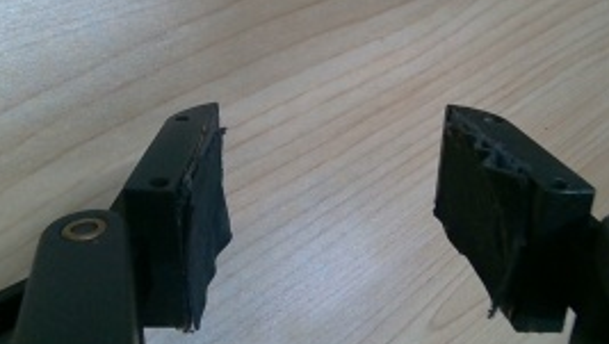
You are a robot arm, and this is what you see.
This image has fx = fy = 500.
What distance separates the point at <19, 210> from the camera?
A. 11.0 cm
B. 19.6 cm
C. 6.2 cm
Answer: A
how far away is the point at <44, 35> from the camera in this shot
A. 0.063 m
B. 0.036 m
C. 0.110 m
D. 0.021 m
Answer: C
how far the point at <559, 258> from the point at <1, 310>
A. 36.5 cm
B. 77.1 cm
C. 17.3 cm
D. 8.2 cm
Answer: D
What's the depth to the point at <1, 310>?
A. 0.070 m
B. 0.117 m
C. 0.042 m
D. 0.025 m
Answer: A
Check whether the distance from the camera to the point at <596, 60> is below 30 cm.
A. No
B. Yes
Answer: B
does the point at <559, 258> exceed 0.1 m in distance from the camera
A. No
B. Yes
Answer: A
